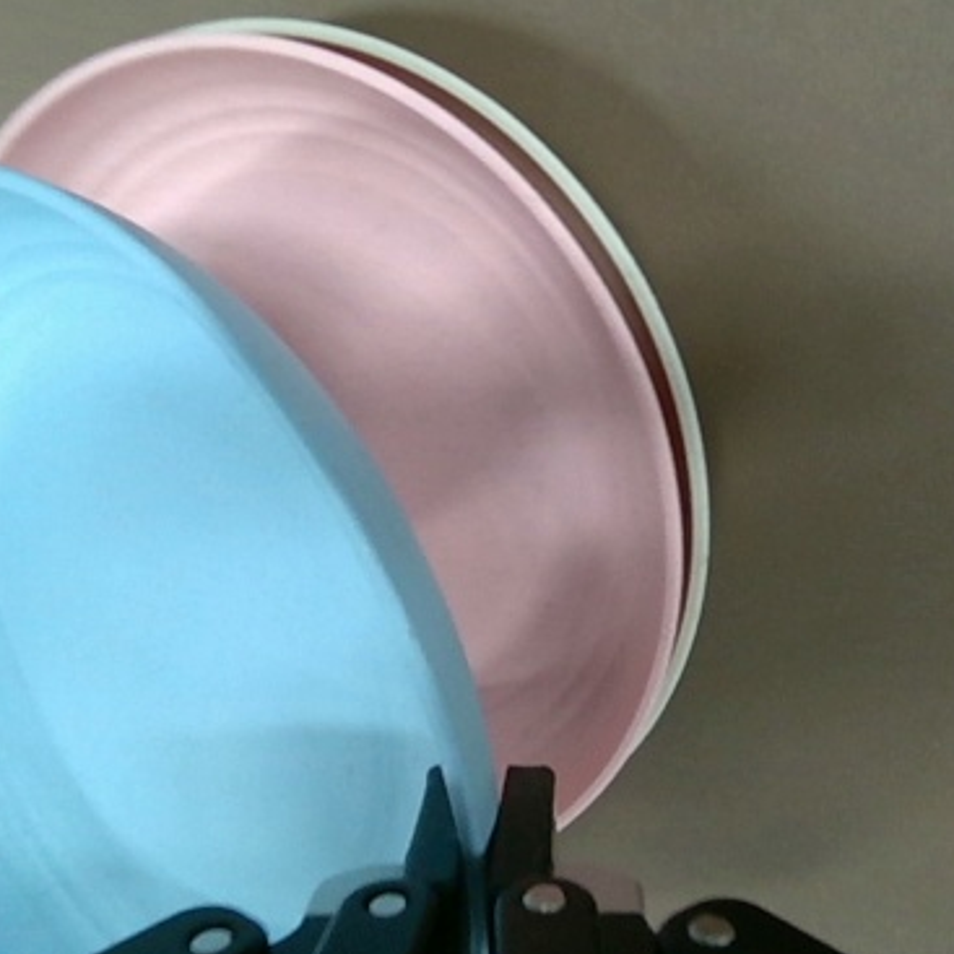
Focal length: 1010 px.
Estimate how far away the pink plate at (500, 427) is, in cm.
21.9
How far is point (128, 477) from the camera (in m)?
0.20
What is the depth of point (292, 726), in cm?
20.4
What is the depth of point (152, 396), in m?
0.19
